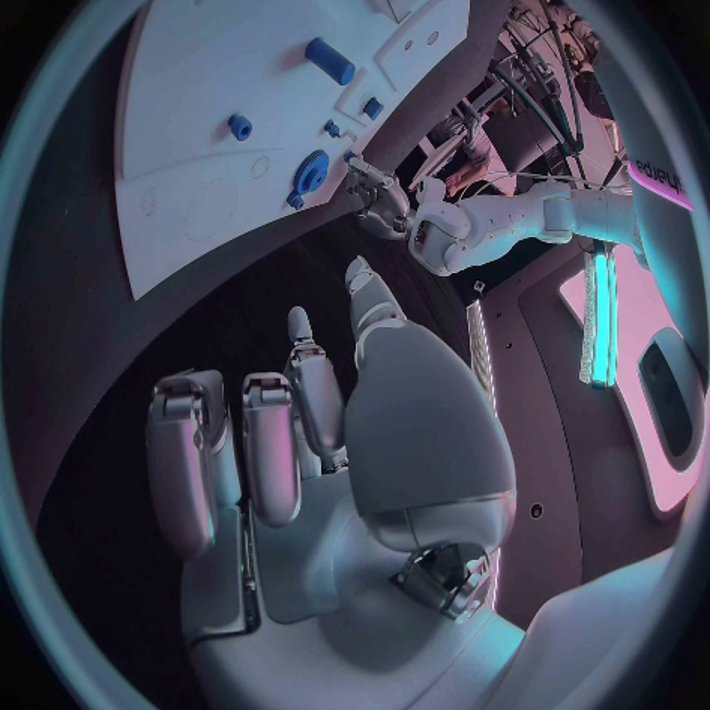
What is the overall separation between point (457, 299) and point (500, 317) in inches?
27.03

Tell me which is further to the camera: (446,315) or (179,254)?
(446,315)

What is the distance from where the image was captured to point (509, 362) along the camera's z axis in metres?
1.468

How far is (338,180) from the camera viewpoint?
1.145 ft

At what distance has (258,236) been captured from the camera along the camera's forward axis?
283 millimetres

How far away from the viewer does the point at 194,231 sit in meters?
0.146

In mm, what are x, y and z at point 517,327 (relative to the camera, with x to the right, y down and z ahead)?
(1594, -211, 1602)

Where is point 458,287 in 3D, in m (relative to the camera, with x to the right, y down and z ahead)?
(1.450, -0.756, 2.548)

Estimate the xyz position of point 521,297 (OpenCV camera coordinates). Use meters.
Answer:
(1.859, -0.507, 1.765)

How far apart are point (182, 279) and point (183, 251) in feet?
0.163

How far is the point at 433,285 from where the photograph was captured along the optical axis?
2036 mm

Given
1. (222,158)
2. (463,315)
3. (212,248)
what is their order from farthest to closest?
(463,315) → (212,248) → (222,158)

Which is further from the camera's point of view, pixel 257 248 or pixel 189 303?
pixel 257 248

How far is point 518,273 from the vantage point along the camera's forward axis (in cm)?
204.2

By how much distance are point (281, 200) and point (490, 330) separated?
2331mm

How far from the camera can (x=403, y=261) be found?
5.662 ft

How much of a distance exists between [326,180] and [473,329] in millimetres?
2427

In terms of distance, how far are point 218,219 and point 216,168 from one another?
5.8cm

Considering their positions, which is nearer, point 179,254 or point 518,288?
point 179,254

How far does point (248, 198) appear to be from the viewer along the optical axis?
18.6 centimetres

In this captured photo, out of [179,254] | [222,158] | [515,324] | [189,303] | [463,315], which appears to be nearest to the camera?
[222,158]

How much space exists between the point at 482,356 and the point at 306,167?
210.9 centimetres

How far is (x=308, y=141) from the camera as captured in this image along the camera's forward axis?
188 mm
